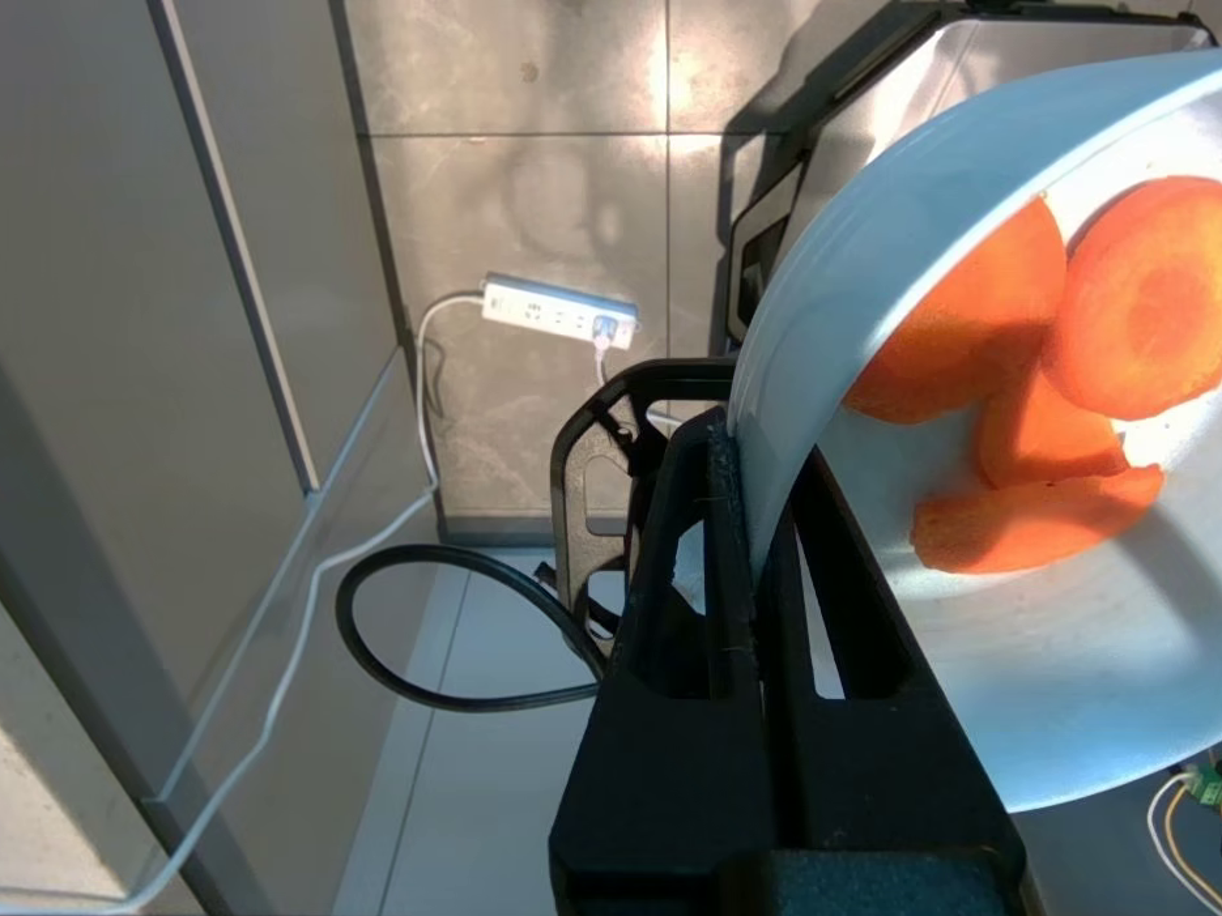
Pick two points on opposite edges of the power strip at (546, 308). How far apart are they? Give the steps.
Actual size ≈ 20.9 cm
Opposite edges: (484, 294), (636, 328)
Size in the image = √((636 − 484)² + (328 − 294)²) = 156 px
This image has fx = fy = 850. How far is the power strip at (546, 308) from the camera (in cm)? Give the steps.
Depth = focal length × actual size ÷ size in the image = 850 × 20.9 ÷ 156 = 113.9 cm
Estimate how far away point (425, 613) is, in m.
1.207
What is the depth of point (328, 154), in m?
0.867
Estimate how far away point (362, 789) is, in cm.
94.1
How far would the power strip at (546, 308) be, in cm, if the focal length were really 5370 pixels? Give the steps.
Depth = focal length × actual size ÷ size in the image = 5370 × 20.9 ÷ 156 = 719.4 cm
